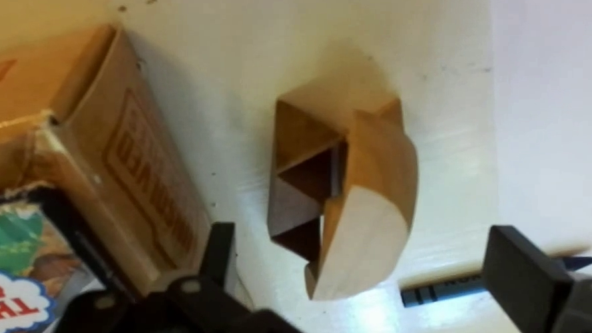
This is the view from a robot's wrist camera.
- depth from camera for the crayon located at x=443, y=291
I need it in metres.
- It's about 0.235 metres away.
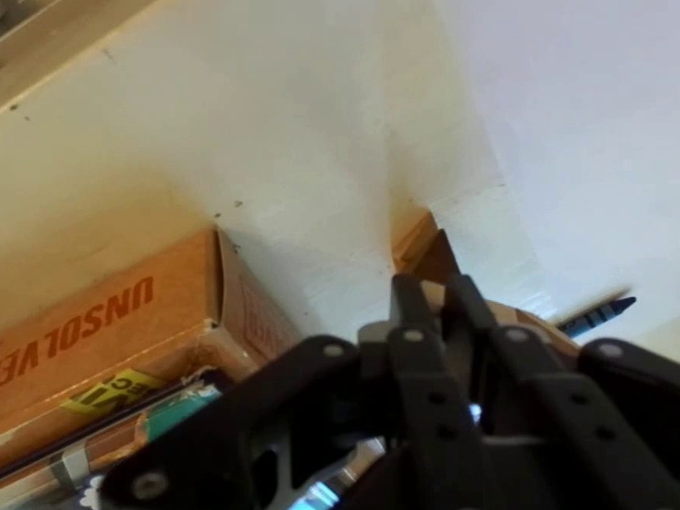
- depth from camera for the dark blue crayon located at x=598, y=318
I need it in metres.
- It's about 0.302 metres away.
